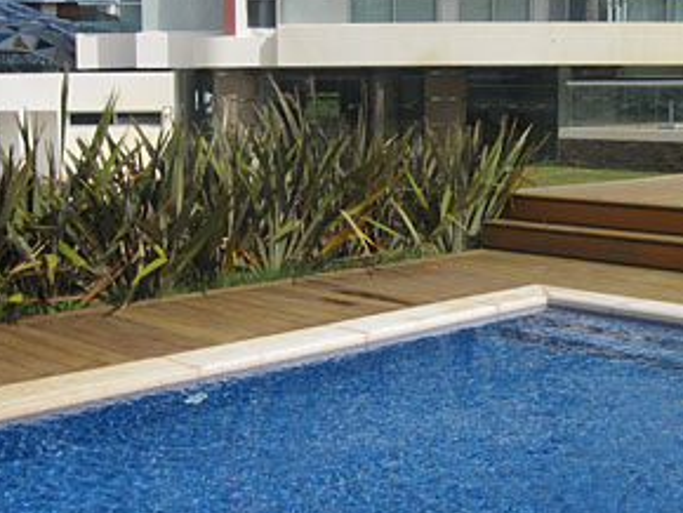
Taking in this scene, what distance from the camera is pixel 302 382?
242 inches

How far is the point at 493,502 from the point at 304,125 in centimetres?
539

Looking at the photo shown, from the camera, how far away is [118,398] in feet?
18.5

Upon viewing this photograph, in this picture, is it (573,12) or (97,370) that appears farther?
(573,12)

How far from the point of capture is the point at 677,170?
15939mm

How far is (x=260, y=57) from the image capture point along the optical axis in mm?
26850

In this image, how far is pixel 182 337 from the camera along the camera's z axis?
22.2 feet

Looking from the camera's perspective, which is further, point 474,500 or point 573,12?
point 573,12

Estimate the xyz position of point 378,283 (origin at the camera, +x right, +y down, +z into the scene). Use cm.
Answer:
(29, 21, 869)

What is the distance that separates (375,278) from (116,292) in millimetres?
2189

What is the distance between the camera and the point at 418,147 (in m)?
10.6

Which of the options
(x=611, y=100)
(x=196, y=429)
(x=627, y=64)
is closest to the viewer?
(x=196, y=429)

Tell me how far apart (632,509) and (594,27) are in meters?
22.2

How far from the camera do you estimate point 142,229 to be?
7.70m

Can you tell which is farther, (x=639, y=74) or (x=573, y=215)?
(x=639, y=74)

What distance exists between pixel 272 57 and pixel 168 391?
70.7ft

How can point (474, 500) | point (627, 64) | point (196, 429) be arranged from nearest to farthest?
point (474, 500) < point (196, 429) < point (627, 64)

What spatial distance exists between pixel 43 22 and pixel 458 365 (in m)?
39.0

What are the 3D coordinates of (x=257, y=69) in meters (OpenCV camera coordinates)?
(-2.15, -4.82, 28.28)

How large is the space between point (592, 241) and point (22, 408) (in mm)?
6136

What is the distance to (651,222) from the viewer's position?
10034 mm

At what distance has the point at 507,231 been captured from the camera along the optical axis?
10.6m

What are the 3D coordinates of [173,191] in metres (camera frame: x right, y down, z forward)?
(-1.21, -0.47, 7.94)
